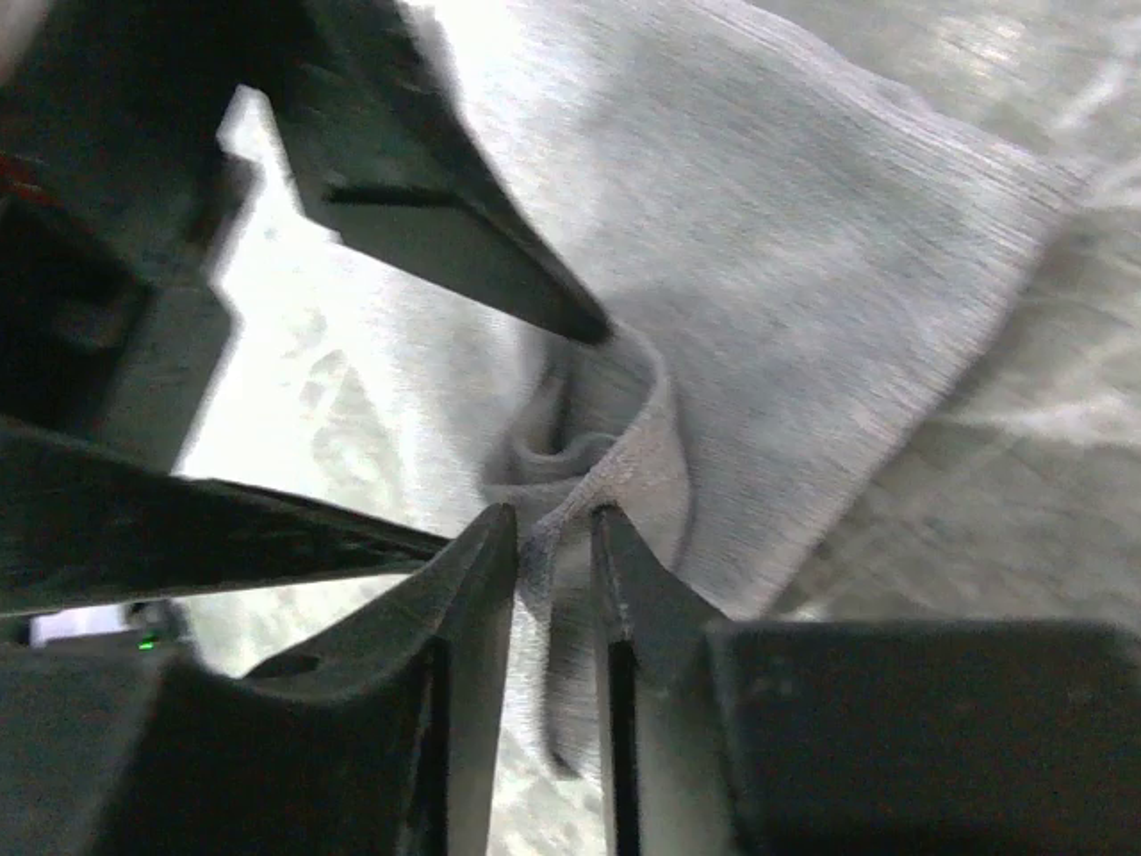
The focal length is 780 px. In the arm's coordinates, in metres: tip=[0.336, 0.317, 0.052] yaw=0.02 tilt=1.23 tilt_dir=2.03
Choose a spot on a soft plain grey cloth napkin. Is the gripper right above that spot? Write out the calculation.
Soft plain grey cloth napkin: at (804, 230)
Going straight down, the gripper lands at: (554, 521)
Error right in the image ≈ 0.040 m
Error up in the image ≈ 0.054 m
Image right, in the arm's axes = (cos(yaw), sin(yaw)) = (cos(0.02), sin(0.02)) = (1.000, 0.020)
Image up, in the arm's axes = (-sin(yaw), cos(yaw)) = (-0.020, 1.000)
Move = error right × image right + error up × image up = 0.040 × (1.000, 0.020) + 0.054 × (-0.020, 1.000) = (0.039, 0.055) m
Target = tip + move = (0.336, 0.317) + (0.039, 0.055) = (0.375, 0.372) m
Distance to move = √(0.039² + 0.055²) = 0.067 m
Lined up (within 0.02 m)? 0.067 ≥ 0.02, so no
